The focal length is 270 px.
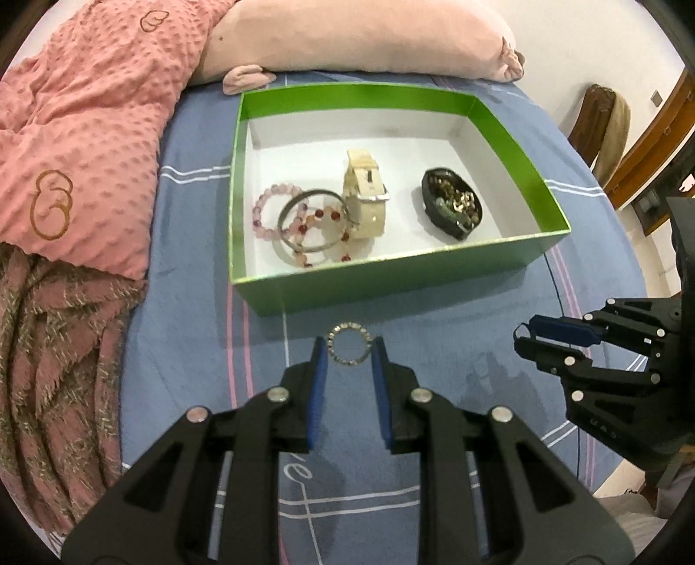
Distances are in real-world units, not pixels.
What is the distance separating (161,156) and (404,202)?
0.978 ft

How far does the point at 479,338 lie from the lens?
0.211 m

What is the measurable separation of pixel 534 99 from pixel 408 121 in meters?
0.853

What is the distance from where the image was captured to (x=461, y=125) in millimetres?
294

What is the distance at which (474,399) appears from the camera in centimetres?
18.9

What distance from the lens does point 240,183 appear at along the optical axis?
0.614 feet

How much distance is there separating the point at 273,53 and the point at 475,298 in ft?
1.455

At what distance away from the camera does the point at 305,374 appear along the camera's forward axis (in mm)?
93

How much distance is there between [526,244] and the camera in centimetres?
17.8

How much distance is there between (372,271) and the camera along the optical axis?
0.161 metres

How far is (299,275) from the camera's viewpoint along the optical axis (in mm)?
143

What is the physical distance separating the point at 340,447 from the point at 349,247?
16.3 centimetres

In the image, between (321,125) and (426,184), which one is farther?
(321,125)

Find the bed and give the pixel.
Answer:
(195, 313)

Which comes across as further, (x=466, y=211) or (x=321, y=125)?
(x=321, y=125)

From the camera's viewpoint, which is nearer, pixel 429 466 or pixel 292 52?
pixel 429 466

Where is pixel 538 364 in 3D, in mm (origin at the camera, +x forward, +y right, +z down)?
(136, 126, 57)

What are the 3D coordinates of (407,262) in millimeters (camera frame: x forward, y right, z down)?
(159, 36, -9)
